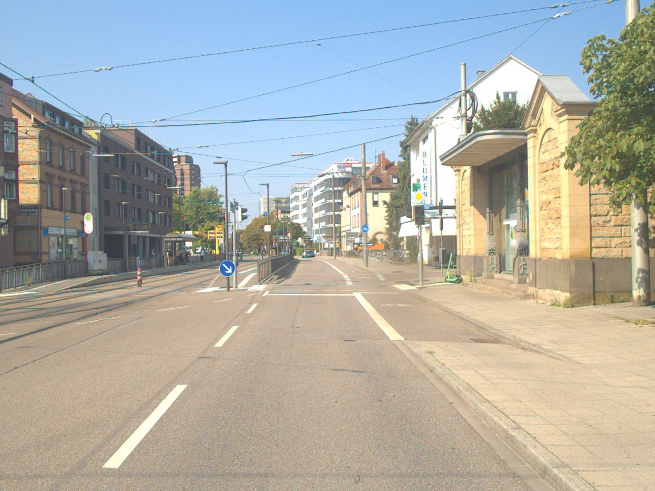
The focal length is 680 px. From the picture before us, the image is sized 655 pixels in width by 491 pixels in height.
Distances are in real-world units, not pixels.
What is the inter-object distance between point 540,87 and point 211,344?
428 inches

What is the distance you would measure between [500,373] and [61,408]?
5.02 m

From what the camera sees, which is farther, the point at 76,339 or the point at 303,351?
the point at 76,339

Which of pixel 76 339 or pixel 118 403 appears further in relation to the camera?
pixel 76 339

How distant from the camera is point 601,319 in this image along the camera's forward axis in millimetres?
13839

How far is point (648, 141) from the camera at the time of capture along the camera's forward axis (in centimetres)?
1080

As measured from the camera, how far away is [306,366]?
364 inches

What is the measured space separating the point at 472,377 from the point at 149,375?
394 cm

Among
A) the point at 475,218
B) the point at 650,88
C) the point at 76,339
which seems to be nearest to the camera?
the point at 650,88

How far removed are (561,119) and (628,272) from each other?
373 centimetres

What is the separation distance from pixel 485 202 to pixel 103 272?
87.3 ft

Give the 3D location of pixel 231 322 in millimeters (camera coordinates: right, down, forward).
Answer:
(-2103, 1602, 15006)

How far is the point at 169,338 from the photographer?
483 inches

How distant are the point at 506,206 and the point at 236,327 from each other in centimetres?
1394

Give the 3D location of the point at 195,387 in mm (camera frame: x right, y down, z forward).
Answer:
(-1478, 1523, 7678)

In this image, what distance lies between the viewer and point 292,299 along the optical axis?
22.4m

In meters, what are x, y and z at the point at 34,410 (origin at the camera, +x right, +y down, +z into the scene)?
(-2.94, 1.57, 6.83)

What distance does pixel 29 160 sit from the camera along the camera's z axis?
58966 mm

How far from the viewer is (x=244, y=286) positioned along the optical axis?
30095 millimetres

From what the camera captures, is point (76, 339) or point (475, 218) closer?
point (76, 339)

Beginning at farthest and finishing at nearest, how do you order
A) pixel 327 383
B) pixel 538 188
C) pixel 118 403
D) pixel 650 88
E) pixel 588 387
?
pixel 538 188 → pixel 650 88 → pixel 327 383 → pixel 588 387 → pixel 118 403

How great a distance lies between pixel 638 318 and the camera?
43.9ft

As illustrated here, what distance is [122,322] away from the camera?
51.0ft
